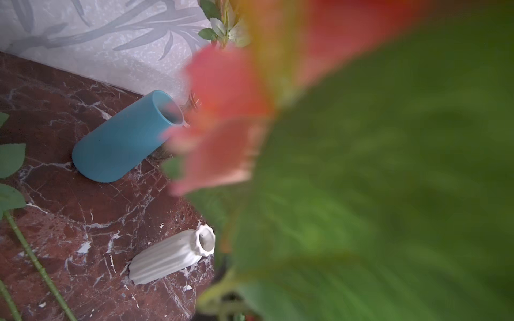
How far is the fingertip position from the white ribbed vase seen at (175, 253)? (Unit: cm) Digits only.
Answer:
28.0
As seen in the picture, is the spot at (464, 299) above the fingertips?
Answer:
no
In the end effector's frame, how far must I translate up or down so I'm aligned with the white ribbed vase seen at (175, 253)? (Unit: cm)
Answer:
19.1 down
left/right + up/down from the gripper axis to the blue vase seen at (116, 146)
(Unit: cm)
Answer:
25.1 left, then 3.9 down
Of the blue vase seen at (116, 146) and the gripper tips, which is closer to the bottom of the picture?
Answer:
the gripper tips
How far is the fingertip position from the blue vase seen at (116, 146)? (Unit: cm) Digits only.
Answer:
34.8
